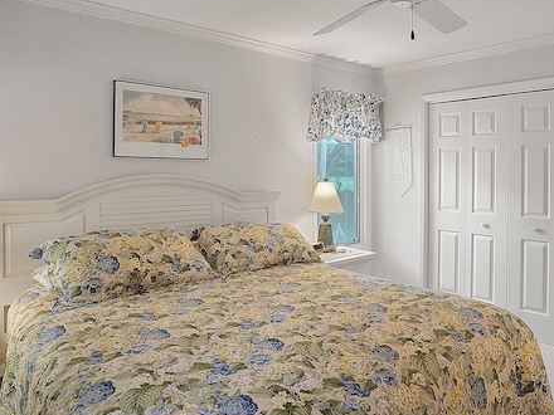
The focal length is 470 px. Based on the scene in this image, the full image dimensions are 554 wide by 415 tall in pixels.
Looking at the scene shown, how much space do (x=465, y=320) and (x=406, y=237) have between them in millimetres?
2599

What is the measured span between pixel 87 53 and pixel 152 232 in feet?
3.91

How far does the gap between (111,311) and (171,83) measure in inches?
69.4

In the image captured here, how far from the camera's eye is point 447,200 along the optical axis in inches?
166

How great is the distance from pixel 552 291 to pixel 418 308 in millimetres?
2102

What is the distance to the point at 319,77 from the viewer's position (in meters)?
4.20

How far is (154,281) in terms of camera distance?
253 cm

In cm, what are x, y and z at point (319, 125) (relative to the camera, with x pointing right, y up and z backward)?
(38, 73, -410)

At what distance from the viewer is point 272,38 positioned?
3559mm

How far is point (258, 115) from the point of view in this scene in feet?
12.4

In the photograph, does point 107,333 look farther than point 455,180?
No

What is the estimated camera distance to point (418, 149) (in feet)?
14.2

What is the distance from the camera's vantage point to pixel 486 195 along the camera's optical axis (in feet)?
12.9

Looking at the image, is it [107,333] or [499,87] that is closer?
[107,333]

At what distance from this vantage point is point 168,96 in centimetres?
325

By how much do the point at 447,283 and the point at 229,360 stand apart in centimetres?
320

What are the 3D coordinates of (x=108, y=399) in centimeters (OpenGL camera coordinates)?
(-48, -55, -136)

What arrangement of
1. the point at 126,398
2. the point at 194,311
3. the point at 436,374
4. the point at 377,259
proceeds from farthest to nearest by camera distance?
1. the point at 377,259
2. the point at 194,311
3. the point at 436,374
4. the point at 126,398

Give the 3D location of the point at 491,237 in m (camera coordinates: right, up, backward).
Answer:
(1.84, -0.25, -3.91)

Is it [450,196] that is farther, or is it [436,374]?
[450,196]

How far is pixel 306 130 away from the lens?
4.10 metres

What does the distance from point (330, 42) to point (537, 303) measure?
2653 millimetres

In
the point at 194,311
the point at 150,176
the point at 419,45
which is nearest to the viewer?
the point at 194,311
